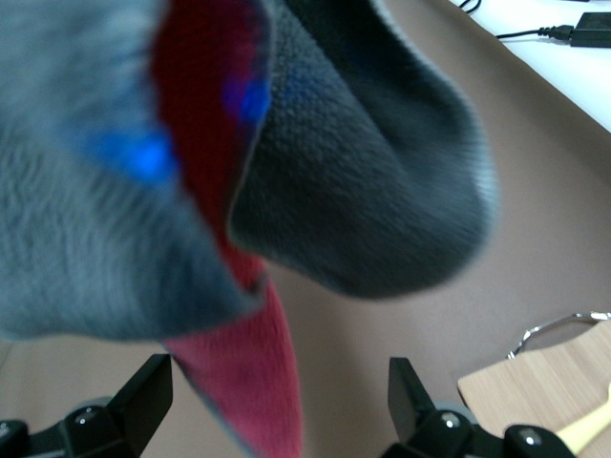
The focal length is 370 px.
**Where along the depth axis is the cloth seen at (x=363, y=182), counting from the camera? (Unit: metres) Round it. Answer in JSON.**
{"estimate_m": 0.12}

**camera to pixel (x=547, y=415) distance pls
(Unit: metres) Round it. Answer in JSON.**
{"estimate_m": 0.36}

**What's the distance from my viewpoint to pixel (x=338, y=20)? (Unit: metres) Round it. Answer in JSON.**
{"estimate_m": 0.12}

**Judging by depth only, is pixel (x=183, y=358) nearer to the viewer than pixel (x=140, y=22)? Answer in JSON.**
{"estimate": false}

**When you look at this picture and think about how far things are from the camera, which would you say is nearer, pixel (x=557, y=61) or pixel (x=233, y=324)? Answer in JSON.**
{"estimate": "pixel (x=233, y=324)"}

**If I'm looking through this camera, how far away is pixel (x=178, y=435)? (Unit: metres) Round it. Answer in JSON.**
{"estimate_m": 0.48}

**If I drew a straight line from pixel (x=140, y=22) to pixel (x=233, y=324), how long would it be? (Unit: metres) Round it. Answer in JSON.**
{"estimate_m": 0.10}

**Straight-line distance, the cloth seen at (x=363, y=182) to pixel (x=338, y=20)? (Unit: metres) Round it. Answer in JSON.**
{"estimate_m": 0.05}

